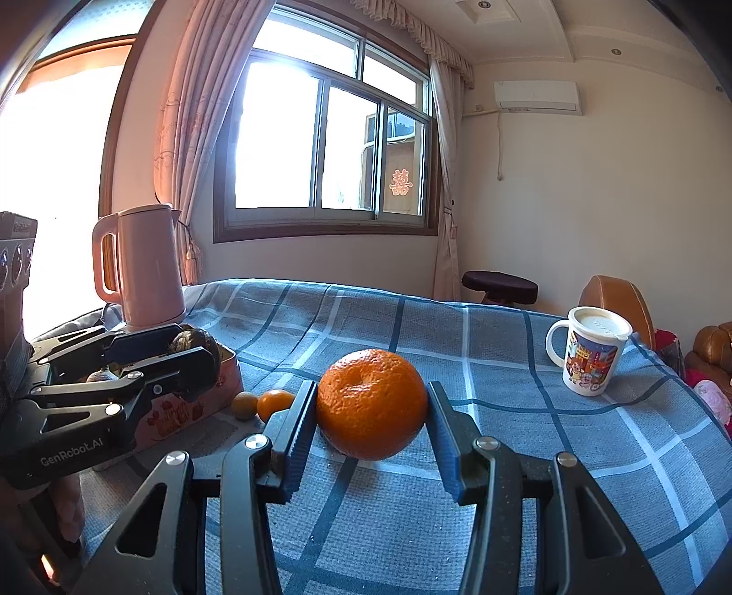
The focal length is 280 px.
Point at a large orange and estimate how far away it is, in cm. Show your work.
Position in the image: (372, 395)
Opposite edges: (317, 396), (426, 412)
Size in pixels = sqrt((426 - 317)^2 + (412 - 396)^2) = 110 px
Physical size: about 4.2 cm
Distance = focal length * physical size / size in pixels = 280 * 4.2 / 110 = 10.7 cm
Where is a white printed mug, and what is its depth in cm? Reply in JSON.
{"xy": [598, 333], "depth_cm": 25.1}
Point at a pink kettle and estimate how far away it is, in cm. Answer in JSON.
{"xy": [148, 294], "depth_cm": 39.3}
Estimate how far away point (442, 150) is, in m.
2.016
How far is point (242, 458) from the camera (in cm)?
6.8
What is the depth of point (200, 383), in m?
0.131
